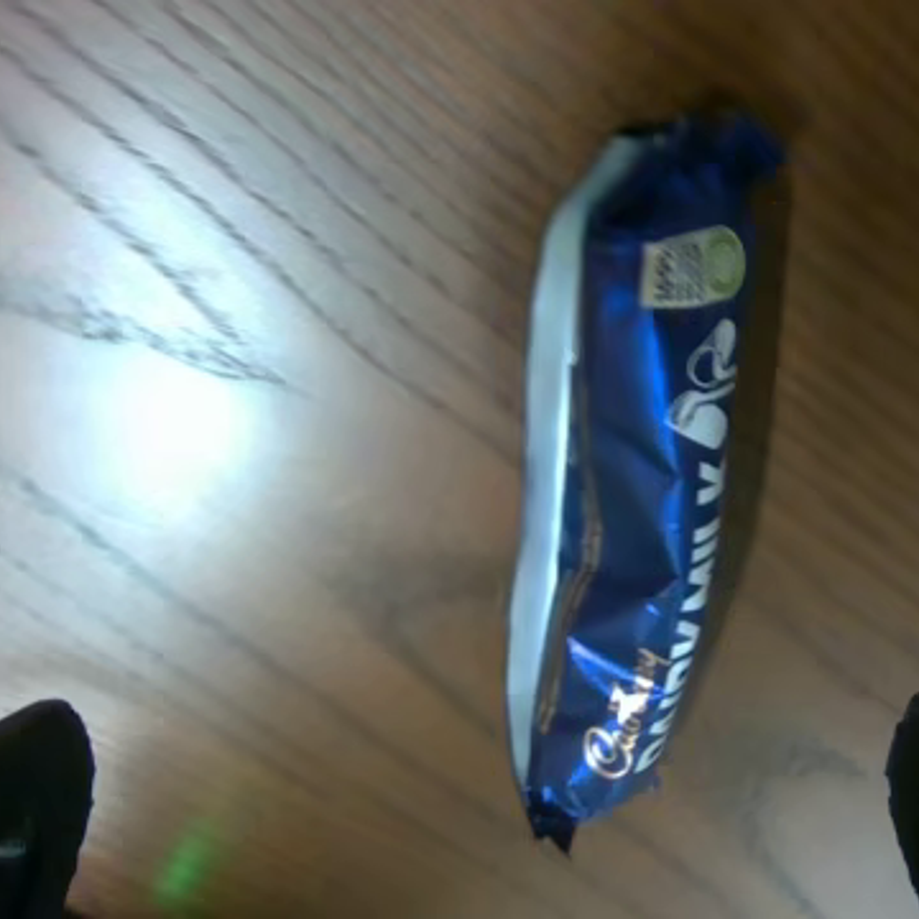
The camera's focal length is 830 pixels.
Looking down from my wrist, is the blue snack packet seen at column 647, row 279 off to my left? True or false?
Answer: False
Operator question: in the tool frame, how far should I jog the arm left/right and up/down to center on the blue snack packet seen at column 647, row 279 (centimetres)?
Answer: The gripper should go 2.4 cm right and 4.4 cm up.
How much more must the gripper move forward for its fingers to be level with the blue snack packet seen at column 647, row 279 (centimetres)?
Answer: 4.9 cm ahead.
